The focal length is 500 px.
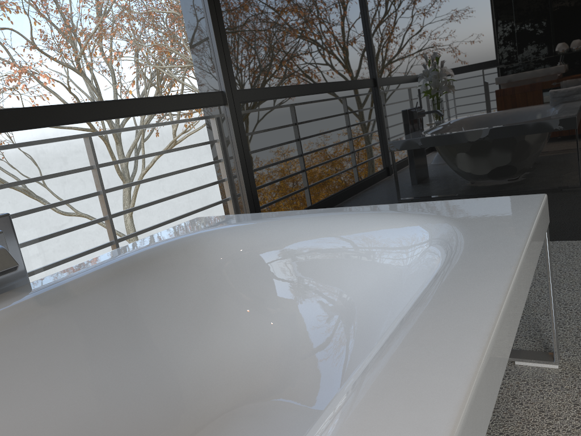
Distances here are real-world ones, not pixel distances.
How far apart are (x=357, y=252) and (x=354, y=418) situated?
3.26 feet

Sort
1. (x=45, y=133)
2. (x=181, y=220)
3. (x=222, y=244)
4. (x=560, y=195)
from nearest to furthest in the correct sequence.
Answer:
(x=222, y=244), (x=560, y=195), (x=45, y=133), (x=181, y=220)

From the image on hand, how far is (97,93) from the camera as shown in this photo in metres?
15.1

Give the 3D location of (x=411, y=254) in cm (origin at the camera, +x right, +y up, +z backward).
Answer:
(33, -11, -136)

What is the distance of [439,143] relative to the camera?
106 inches

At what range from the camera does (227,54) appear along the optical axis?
324 centimetres

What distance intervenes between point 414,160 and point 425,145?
0.35 ft

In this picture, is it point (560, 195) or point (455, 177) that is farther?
point (455, 177)

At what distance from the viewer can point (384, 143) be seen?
2.86 metres

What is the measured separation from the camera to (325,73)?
9.61 ft

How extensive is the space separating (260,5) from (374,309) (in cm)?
223

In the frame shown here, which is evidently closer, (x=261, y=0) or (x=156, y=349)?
(x=156, y=349)

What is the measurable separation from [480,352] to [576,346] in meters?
1.13

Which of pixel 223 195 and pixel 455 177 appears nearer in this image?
pixel 455 177

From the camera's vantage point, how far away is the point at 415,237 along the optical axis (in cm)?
137

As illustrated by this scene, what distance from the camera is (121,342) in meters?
1.47

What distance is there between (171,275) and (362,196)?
1603mm

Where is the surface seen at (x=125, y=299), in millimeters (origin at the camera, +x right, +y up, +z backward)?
(-504, -264, -1534)

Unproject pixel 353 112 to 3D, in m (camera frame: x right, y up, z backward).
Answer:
(0.36, 0.58, -2.90)

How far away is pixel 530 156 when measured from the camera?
2489mm

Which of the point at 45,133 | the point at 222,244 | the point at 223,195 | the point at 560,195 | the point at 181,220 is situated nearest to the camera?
the point at 222,244

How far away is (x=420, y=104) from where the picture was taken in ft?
8.85

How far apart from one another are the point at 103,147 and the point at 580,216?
3425 mm
